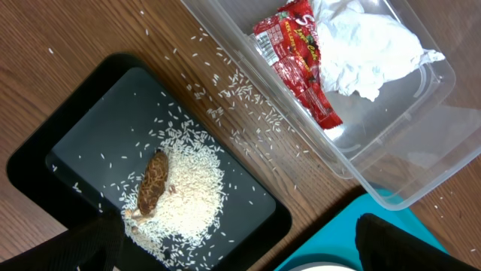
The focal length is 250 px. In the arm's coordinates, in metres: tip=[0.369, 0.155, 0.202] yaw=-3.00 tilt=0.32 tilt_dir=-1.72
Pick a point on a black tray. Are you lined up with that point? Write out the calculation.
Black tray: pixel (128, 98)
Spot straight below the gripper: (225, 139)
Offset right in the picture ≈ -0.111 m
Offset up in the picture ≈ 0.047 m
Picture right, in the arm's axes = (cos(yaw), sin(yaw)) = (cos(-3.00), sin(-3.00)) = (-0.990, -0.141)
Picture up, in the arm's axes = (-sin(yaw), cos(yaw)) = (0.141, -0.990)
Move = offset right * picture right + offset up * picture up = -0.111 * (-0.990, -0.141) + 0.047 * (0.141, -0.990) = (0.117, -0.031) m
New position = tip + move = (0.369, 0.155) + (0.117, -0.031) = (0.486, 0.124) m
Length of the move = sqrt(0.117^2 + (-0.031)^2) = 0.121 m
Lined up (within 0.02 m)? 0.121 >= 0.02, so no
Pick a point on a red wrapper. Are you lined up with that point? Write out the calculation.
Red wrapper: pixel (286, 34)
Spot straight below the gripper: (225, 139)
Offset right in the picture ≈ 0.060 m
Offset up in the picture ≈ 0.113 m
Picture right, in the arm's axes = (cos(yaw), sin(yaw)) = (cos(-3.00), sin(-3.00)) = (-0.990, -0.141)
Picture up, in the arm's axes = (-sin(yaw), cos(yaw)) = (0.141, -0.990)
Move = offset right * picture right + offset up * picture up = 0.060 * (-0.990, -0.141) + 0.113 * (0.141, -0.990) = (-0.043, -0.120) m
New position = tip + move = (0.369, 0.155) + (-0.043, -0.120) = (0.326, 0.035) m
Length of the move = sqrt((-0.043)^2 + (-0.120)^2) = 0.127 m
Lined up (within 0.02 m)? 0.127 >= 0.02, so no
